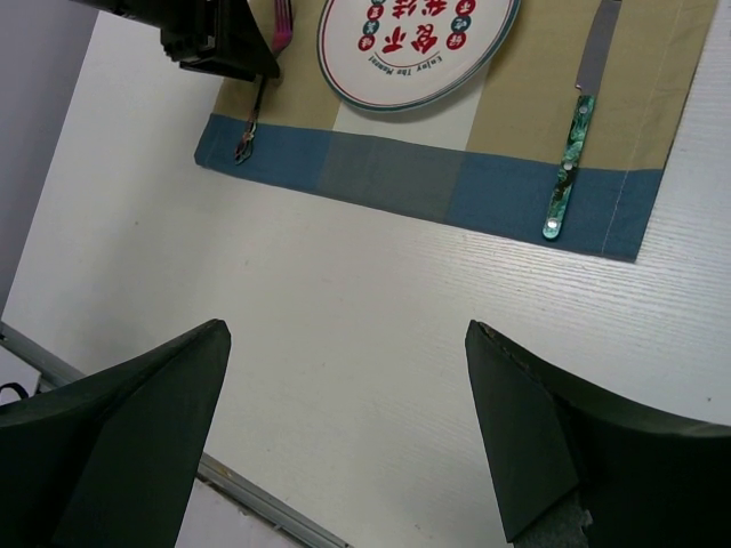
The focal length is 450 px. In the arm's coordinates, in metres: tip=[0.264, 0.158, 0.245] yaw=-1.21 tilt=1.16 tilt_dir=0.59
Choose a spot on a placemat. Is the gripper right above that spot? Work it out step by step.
Placemat: pixel (388, 171)
Going straight down, the gripper lands at: (492, 358)
Offset right in the image ≈ -0.083 m
Offset up in the image ≈ 0.173 m
Image right, in the arm's axes = (cos(yaw), sin(yaw)) = (cos(-1.21), sin(-1.21)) = (0.353, -0.936)
Image up, in the arm's axes = (-sin(yaw), cos(yaw)) = (0.936, 0.353)
Move = offset right × image right + offset up × image up = -0.083 × (0.353, -0.936) + 0.173 × (0.936, 0.353) = (0.133, 0.139) m
New position = tip + move = (0.264, 0.158) + (0.133, 0.139) = (0.397, 0.297) m
Length of the move = √(0.133² + 0.139²) = 0.192 m
Lined up (within 0.02 m)? 0.192 ≥ 0.02, so no
